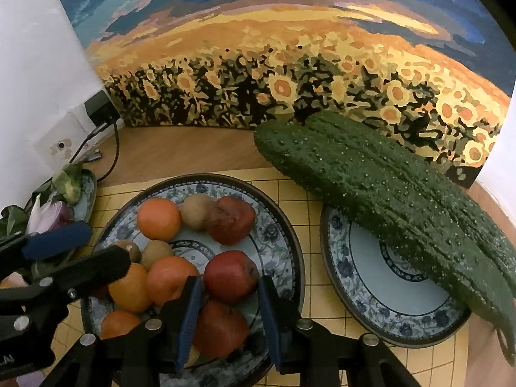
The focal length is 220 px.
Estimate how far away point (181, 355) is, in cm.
6.9
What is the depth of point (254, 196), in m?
0.16
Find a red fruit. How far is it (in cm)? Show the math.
Pixel: (230, 277)
Edges: (207, 292), (252, 260)
Size in the image = √((252 - 207)² + (292 - 260)²) = 55 px
Actual size ≈ 3.0 cm
Distance = focal length · actual size / size in the image = 220 · 3.0 / 55 = 12.0 cm
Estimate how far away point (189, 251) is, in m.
0.16
